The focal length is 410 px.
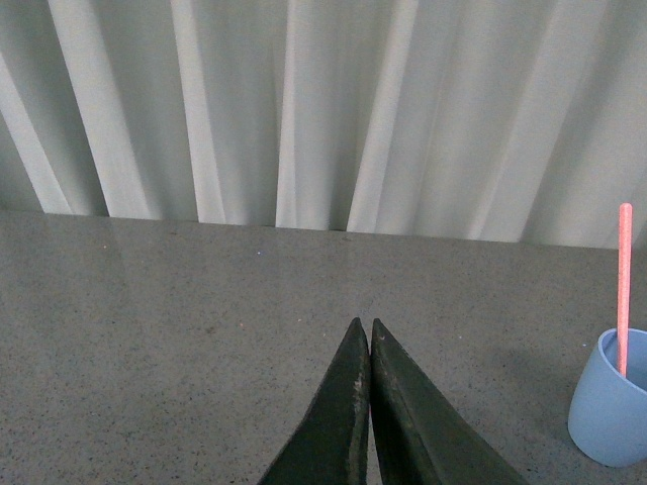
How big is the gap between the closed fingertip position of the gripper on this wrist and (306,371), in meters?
0.339

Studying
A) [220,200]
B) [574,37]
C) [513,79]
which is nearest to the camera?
[574,37]

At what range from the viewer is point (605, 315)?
0.508m

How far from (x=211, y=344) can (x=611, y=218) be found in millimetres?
617

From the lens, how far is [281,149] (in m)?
0.572

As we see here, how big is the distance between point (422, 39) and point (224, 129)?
0.285 metres

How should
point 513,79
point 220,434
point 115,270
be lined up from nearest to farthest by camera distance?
point 220,434 → point 513,79 → point 115,270

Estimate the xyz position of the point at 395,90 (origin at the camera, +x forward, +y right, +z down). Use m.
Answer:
(0.516, 0.093, -0.203)

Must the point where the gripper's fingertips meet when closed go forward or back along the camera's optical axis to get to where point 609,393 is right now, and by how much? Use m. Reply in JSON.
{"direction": "forward", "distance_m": 0.213}

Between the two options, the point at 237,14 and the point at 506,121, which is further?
the point at 506,121

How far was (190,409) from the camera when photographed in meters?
0.379

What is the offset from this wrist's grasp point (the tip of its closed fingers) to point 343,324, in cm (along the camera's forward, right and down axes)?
(38.2, 1.5, 7.0)

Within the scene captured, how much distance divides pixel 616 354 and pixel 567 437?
87mm

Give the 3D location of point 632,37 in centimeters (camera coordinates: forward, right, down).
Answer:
(49.5, 38.2, -26.0)

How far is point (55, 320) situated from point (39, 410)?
0.440 ft

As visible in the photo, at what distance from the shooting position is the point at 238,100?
22.16 inches

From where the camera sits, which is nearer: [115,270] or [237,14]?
[237,14]

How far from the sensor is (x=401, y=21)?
1.535 ft

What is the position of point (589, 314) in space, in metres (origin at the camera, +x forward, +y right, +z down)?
(0.509, 0.340, 0.084)

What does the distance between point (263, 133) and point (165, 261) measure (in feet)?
0.779

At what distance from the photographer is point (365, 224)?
25.95 inches

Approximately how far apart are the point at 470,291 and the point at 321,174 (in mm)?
269

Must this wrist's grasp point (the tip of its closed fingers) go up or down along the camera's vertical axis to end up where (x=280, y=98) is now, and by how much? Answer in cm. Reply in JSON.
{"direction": "up", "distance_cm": 22.8}

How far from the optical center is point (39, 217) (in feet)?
2.281

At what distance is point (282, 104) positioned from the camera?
53.9cm

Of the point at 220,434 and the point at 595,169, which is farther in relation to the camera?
the point at 595,169

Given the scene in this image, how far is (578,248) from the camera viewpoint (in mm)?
648
